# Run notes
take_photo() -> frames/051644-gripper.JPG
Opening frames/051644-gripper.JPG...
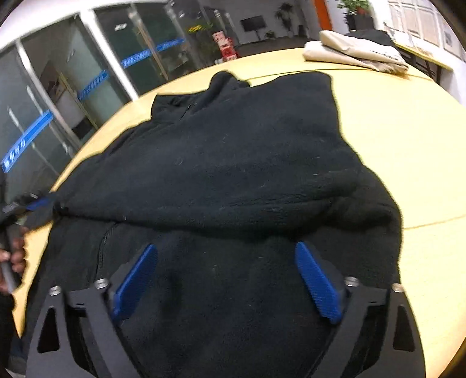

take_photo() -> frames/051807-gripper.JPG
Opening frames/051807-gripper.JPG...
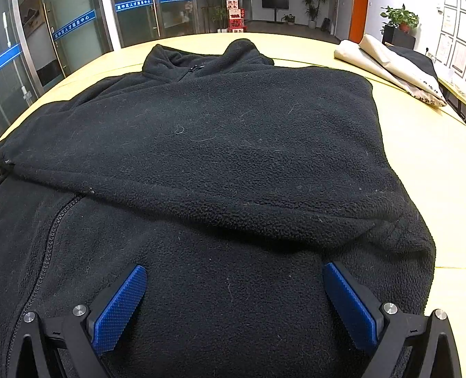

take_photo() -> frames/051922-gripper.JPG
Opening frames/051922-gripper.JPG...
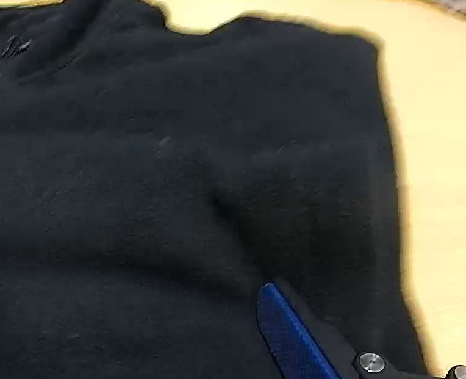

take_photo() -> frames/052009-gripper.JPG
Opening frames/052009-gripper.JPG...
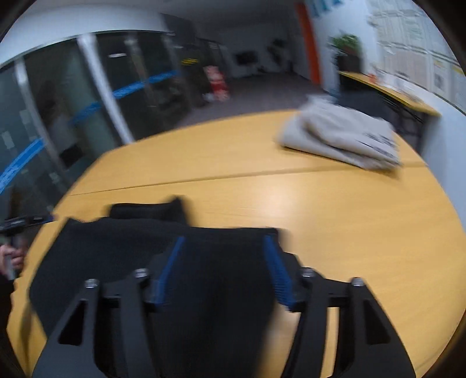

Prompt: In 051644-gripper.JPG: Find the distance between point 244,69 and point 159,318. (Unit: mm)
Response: about 603 millimeters

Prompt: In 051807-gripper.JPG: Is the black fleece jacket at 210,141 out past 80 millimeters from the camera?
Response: yes

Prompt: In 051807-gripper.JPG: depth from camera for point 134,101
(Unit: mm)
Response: about 225 millimeters

